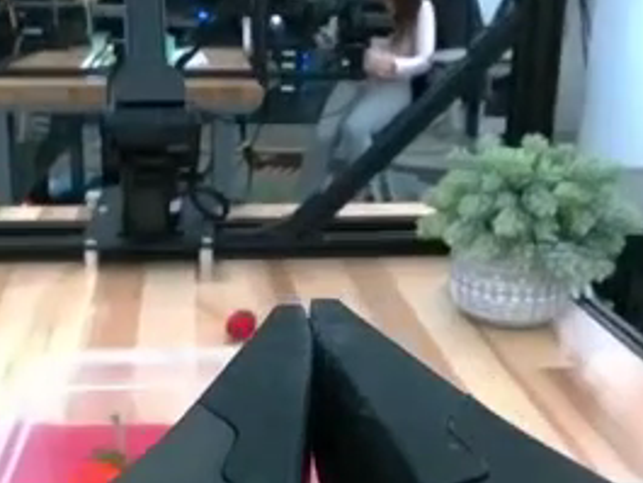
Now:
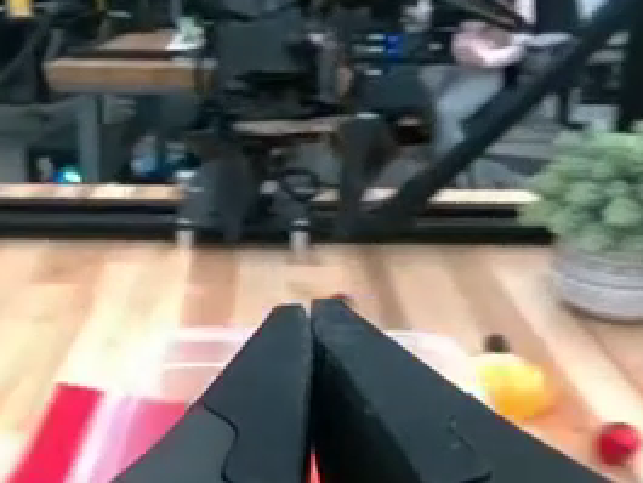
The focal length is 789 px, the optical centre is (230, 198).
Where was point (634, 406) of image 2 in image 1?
[526, 409]
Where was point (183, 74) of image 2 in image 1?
[97, 91]
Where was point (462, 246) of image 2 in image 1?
[364, 258]
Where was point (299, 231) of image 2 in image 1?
[206, 249]
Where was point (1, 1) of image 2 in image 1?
out of view
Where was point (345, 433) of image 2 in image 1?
on the gripper
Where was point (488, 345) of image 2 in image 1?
hidden
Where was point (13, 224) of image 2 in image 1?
out of view
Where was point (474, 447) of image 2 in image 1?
on the gripper
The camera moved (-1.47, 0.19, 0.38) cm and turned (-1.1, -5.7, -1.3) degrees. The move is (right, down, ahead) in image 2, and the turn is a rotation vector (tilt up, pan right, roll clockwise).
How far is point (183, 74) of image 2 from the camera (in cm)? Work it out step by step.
In image 1: (97, 91)
Lens distortion: small
Corrected for the turn = (97, 91) rotated by (1.1, 5.7, 1.3) degrees = (179, 75)
Parallax in x = 179 - 183 = -4 px, too small to triangulate
Estimated depth ≈ 224.4 cm
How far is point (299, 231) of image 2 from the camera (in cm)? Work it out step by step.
In image 1: (206, 249)
Lens distortion: small
Corrected for the turn = (206, 249) rotated by (1.1, 5.7, 1.3) degrees = (284, 234)
Parallax in x = 284 - 299 = -15 px
Pixels from centre = 284 - 230 = 54 px
Depth = (focal length * move right - pixels from centre * move ahead) / parallax = (789 * (-1.47) - 54 * 0.38) / (-15) = (-1159.83 - 20.52) / (-15) = -1180.35 / (-15) = 78.7 cm
